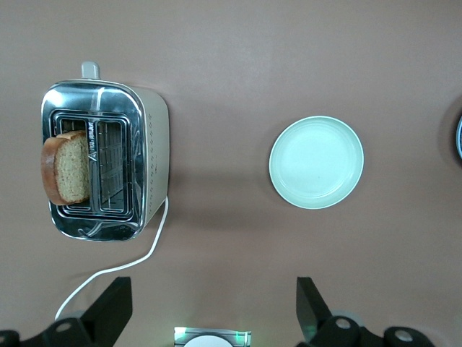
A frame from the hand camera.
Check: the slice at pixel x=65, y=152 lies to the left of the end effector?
Yep
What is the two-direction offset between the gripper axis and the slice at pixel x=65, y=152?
Left by 227 mm; up by 76 mm
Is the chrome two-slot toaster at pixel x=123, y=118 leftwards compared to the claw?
Yep
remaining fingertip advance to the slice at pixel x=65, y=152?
~235 mm
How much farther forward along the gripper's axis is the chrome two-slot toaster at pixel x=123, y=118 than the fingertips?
~253 mm
